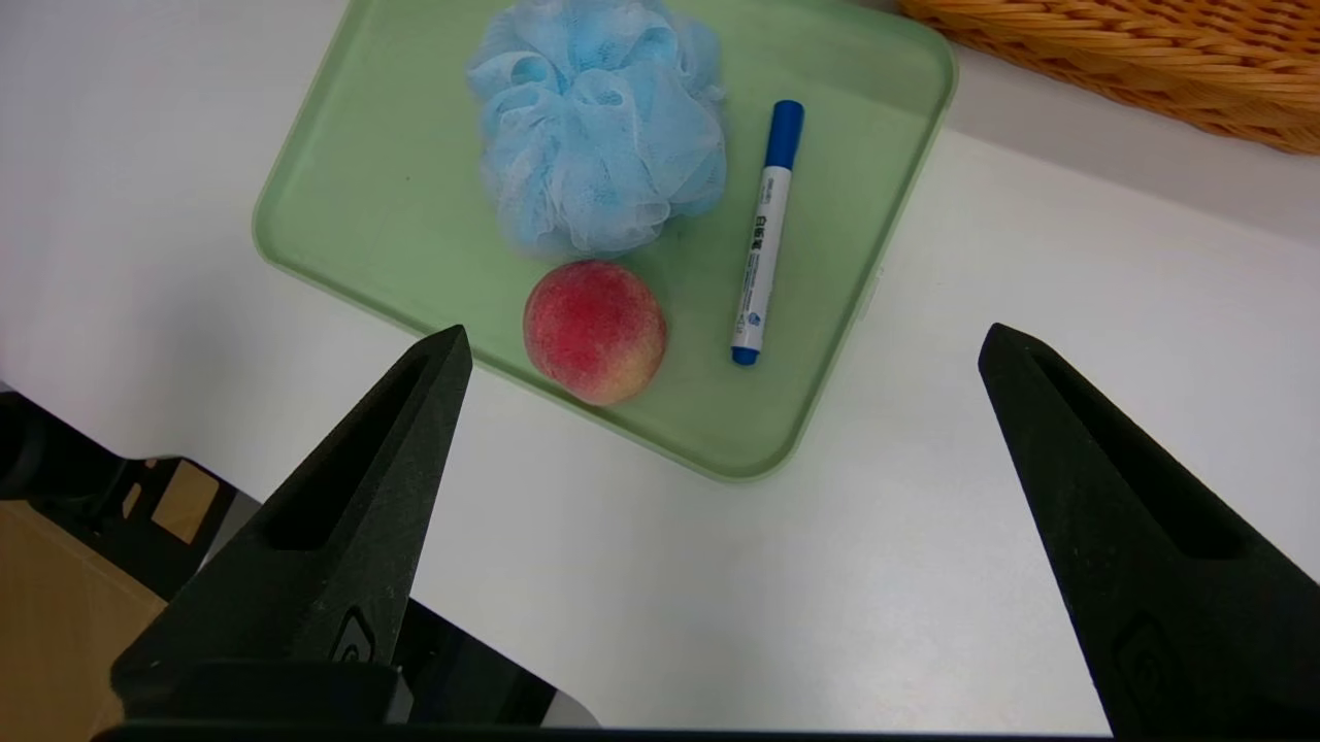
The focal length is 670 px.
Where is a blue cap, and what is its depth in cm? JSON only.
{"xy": [790, 114], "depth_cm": 36.3}
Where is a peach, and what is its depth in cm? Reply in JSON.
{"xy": [593, 317], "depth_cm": 31.7}
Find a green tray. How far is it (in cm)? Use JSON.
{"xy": [373, 220], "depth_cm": 43.1}
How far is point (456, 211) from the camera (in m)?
0.418
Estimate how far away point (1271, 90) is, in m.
0.253
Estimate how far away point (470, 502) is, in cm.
39.4
